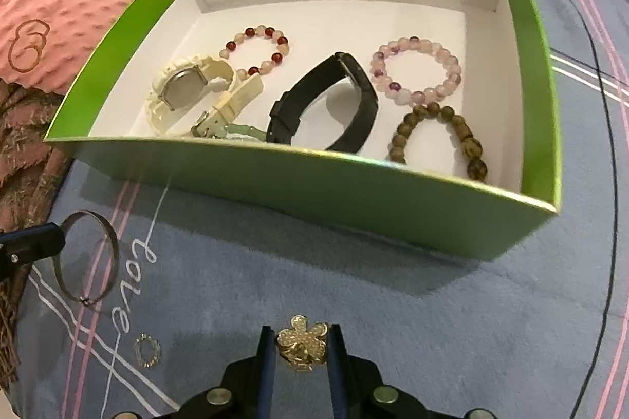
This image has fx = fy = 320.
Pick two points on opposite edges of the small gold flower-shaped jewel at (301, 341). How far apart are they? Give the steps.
Real size: about 2.4 cm
Edges: (299, 372), (304, 316)
Apparent size = sqrt((304 - 299)^2 + (372 - 316)^2) = 56 px
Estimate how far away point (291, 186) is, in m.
0.12
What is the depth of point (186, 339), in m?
0.17
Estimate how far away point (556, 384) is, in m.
0.12
